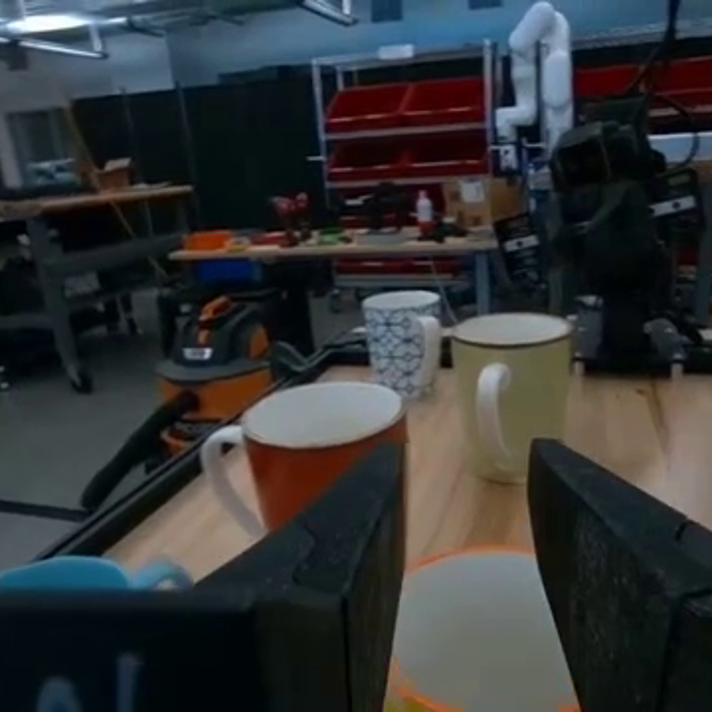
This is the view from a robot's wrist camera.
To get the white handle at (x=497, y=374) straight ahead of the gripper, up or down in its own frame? down
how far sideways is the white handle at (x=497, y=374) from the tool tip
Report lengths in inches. right 1.7 inches
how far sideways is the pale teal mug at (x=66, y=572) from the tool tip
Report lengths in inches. left 6.4 inches
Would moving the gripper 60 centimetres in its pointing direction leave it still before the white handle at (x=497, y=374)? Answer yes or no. no
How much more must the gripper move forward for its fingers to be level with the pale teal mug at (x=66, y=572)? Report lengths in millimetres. approx. 127 millimetres
